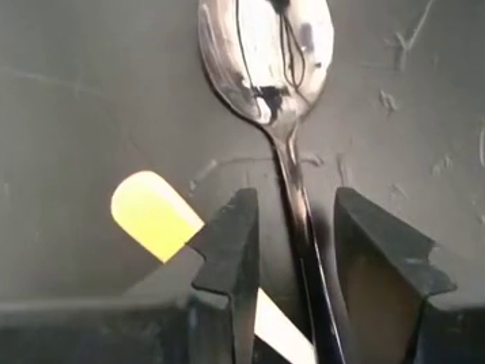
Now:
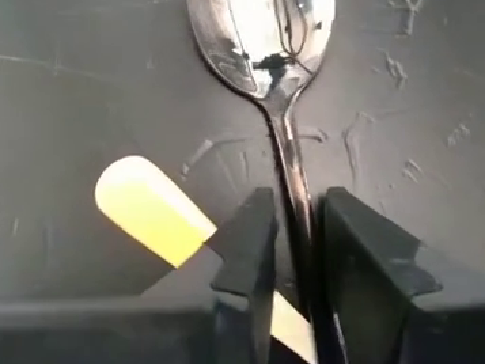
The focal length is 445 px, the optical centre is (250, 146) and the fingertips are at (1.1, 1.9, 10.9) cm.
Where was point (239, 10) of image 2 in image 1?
[248, 46]
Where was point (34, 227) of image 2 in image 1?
[52, 234]
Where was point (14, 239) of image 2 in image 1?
[33, 245]
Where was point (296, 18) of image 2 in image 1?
[299, 58]
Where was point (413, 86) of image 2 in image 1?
[402, 117]
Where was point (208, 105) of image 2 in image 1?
[216, 129]
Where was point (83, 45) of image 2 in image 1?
[104, 71]
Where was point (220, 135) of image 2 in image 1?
[226, 156]
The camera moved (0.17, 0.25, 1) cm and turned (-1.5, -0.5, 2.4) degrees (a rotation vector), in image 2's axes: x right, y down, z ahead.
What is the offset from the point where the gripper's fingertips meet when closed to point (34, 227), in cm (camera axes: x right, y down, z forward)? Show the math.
Same point in image 1: (52, 234)
Lens distortion: small
With the camera's turn undone = (52, 234) rotated by (1.5, 0.5, -2.4) degrees = (61, 230)
Parallax in x = 61 - 34 = 27 px
Pixels from centre = 61 - 250 = -189 px
Depth = (focal length * move right - pixels from centre * move ahead) / parallax = (445 * 0.17 - (-189) * 1) / 27 = (75.65 - (-189)) / 27 = 264.65 / 27 = 9.8 cm
Right of the camera = (x - centre x) * depth / focal length = (34 - 250) * 9.8 / 445 = -4.8 cm
Down from the camera = (y - centre y) * depth / focal length = (227 - 146) * 9.8 / 445 = 1.8 cm
From the fingertips = (right, down, depth) - fingertips = (-4.8, 1.8, 9.8) - (1.1, 1.9, 10.9) = (-5.9, -0.1, -1.1) cm
If I closed now, would that point be between the fingertips? no
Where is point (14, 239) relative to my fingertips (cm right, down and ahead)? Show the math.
Same point in image 1: (33, 245)
Lens distortion: small
With the camera's turn undone = (33, 245) rotated by (1.5, 0.5, -2.4) degrees = (43, 241)
Parallax in x = 43 - 14 = 29 px
Pixels from centre = 43 - 250 = -207 px
Depth = (focal length * move right - pixels from centre * move ahead) / parallax = (445 * 0.17 - (-207) * 1) / 29 = (75.65 - (-207)) / 29 = 282.65 / 29 = 9.7 cm
Right of the camera = (x - centre x) * depth / focal length = (14 - 250) * 9.7 / 445 = -5.1 cm
Down from the camera = (y - centre y) * depth / focal length = (239 - 146) * 9.7 / 445 = 2.0 cm
From the fingertips = (right, down, depth) - fingertips = (-5.1, 2.0, 9.7) - (1.1, 1.9, 10.9) = (-6.2, 0.1, -1.2) cm
If I closed now, would that point be between the fingertips? no
